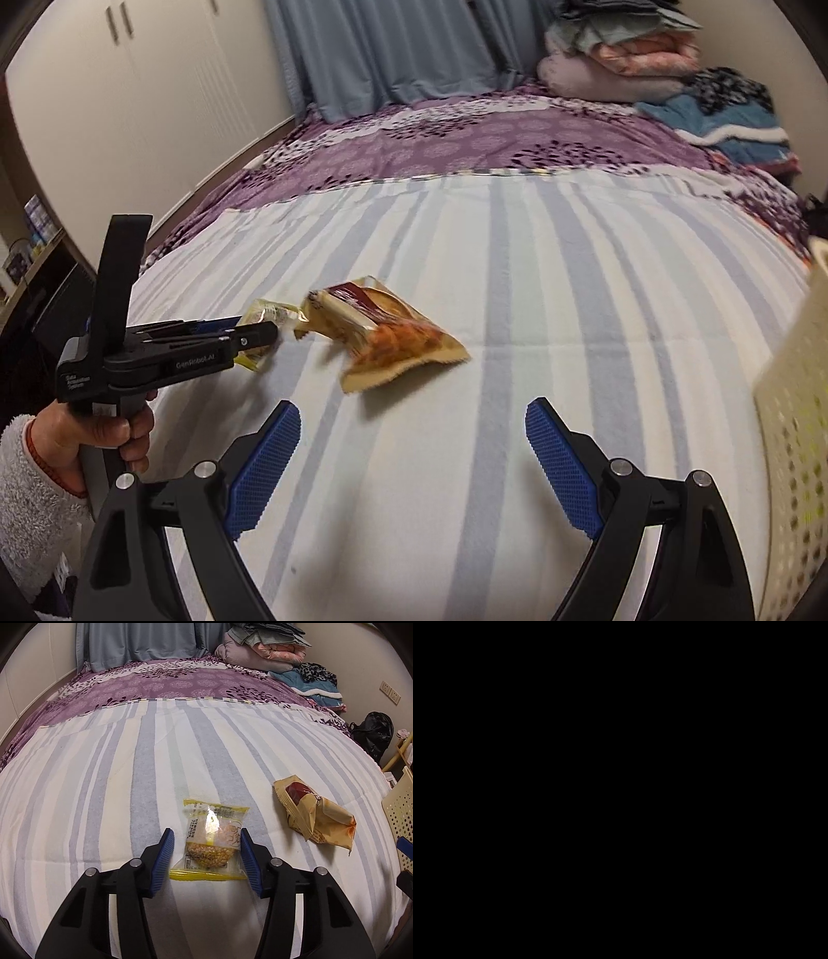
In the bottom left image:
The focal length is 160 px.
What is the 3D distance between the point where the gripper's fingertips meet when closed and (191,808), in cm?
2.4

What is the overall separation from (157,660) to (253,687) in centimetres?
74.6

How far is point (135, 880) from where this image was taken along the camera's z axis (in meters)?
0.063

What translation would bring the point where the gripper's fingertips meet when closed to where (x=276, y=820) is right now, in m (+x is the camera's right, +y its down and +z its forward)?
(0.069, -0.008, 0.011)

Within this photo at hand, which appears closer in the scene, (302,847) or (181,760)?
(302,847)

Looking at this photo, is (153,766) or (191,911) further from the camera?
(153,766)

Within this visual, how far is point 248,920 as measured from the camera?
8.9 centimetres

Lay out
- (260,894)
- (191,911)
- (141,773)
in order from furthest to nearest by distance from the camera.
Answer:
(141,773)
(191,911)
(260,894)

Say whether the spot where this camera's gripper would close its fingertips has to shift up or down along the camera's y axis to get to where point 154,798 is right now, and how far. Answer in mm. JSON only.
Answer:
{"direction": "up", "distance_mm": 29}

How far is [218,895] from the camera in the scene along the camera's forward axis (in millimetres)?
102

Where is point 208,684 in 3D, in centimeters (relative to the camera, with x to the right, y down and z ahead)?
(1.6, -45.2, 55.7)

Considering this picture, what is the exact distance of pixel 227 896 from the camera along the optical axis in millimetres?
101

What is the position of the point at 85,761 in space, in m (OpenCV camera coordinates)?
(-0.170, -0.045, 0.176)

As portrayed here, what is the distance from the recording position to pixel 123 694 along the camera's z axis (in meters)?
0.463

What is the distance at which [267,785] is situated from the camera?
16.8cm

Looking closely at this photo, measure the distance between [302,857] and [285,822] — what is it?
0.039m

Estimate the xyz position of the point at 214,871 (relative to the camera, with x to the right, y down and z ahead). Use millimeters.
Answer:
(7, 59, 109)

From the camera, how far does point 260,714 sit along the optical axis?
0.309 meters

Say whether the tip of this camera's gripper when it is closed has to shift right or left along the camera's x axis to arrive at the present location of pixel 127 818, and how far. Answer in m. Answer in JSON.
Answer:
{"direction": "left", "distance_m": 0.070}

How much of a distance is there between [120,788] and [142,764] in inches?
1.54

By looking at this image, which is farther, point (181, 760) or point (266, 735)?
point (266, 735)

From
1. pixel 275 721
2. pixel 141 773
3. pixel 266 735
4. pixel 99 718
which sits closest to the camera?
pixel 141 773

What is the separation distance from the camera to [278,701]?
571 millimetres

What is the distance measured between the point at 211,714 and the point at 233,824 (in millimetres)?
224

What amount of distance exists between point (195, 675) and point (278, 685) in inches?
19.78

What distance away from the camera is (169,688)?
49.5cm

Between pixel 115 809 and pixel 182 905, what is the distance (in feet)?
0.344
